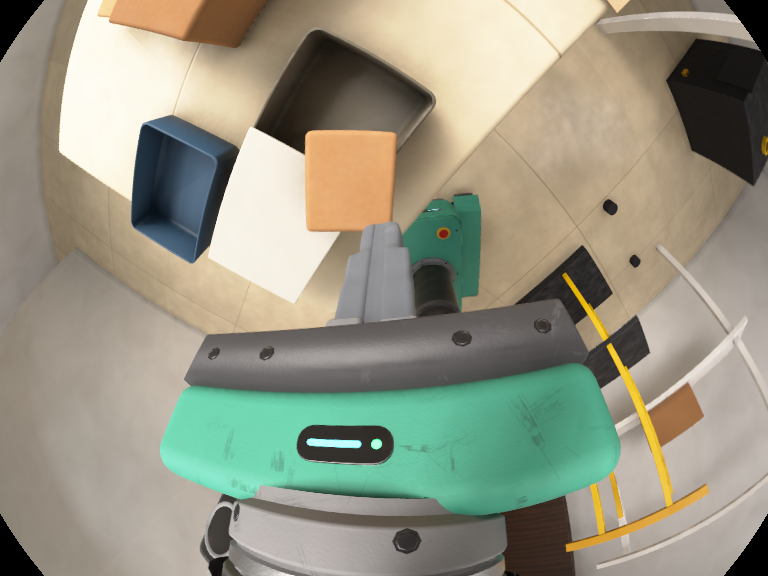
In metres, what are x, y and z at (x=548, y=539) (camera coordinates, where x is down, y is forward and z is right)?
(1.735, 1.005, 1.135)

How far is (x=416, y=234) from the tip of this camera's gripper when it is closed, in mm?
802

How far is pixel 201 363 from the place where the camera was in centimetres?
6.7

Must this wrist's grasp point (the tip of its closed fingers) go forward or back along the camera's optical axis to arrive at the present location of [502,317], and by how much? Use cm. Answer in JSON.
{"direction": "back", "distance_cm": 8.8}

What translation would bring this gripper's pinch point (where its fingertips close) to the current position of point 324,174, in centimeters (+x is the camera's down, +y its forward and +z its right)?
(-4.5, 0.9, -3.8)

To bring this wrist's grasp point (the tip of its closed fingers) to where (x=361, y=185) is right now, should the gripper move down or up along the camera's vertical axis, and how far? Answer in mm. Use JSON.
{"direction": "up", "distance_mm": 39}

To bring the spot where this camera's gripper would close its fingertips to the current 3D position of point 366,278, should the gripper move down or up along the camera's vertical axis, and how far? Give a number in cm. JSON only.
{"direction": "down", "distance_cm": 2.4}

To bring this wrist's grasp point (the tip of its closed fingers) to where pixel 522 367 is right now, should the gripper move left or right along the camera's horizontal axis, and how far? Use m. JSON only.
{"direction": "right", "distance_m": 0.029}

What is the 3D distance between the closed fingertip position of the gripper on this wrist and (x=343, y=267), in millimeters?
194

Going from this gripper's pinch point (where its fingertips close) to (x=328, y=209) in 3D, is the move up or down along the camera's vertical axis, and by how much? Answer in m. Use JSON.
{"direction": "up", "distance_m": 0.024}

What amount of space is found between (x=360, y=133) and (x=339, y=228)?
65mm

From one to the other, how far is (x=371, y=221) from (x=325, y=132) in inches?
2.66

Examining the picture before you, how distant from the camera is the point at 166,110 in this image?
192 millimetres

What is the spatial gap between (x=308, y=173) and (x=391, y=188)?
5.5cm

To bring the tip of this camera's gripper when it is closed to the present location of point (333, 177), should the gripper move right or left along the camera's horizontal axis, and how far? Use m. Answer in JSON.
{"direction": "left", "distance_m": 0.033}

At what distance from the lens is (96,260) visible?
1.30 m

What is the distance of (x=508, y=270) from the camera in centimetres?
129.8

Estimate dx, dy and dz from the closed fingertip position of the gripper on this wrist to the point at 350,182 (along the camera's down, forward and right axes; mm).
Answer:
(-40, 14, -22)

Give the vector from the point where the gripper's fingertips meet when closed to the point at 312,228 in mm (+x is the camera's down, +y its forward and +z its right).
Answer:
(-12, 25, -49)

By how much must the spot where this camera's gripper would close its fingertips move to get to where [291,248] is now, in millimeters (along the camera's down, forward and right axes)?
(-11, 103, -91)
